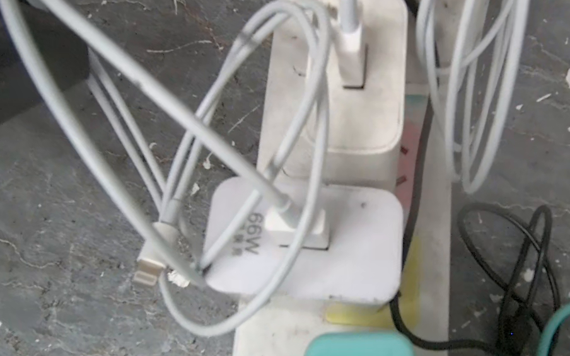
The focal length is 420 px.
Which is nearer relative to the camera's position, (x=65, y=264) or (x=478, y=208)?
(x=478, y=208)

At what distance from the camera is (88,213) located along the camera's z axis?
8.50 inches

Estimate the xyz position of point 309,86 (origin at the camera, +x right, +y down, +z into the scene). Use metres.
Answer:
(0.006, -0.018, 0.094)

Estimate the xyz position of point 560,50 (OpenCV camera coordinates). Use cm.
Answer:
(13.7, -6.0, 19.4)

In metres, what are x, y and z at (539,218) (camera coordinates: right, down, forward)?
(0.115, 0.017, 0.173)

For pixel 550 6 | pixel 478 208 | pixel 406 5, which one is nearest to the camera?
pixel 406 5

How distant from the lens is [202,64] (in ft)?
0.75

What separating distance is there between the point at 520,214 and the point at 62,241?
20.8cm

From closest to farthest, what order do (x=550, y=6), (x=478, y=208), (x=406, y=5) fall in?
(x=406, y=5) → (x=478, y=208) → (x=550, y=6)

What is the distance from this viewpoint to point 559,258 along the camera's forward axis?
0.546 ft

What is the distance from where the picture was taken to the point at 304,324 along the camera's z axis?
151 mm

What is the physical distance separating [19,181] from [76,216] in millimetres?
33

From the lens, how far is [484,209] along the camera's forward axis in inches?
7.05

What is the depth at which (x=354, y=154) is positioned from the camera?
0.11 meters

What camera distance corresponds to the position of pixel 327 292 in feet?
0.34

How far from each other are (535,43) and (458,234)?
0.333ft

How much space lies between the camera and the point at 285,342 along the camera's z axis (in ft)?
0.49

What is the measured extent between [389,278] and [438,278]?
0.06 m

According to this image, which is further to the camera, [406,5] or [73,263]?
[73,263]

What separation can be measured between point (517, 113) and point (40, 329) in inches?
9.22

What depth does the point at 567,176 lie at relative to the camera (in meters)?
0.18

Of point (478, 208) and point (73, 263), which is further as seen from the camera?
point (73, 263)
